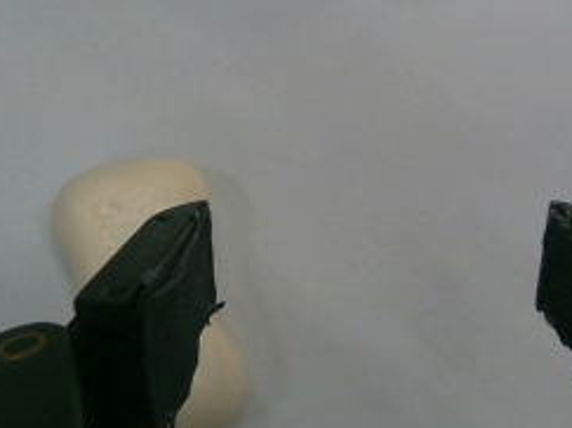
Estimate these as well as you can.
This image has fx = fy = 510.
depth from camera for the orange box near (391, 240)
No orange box visible

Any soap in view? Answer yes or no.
Yes

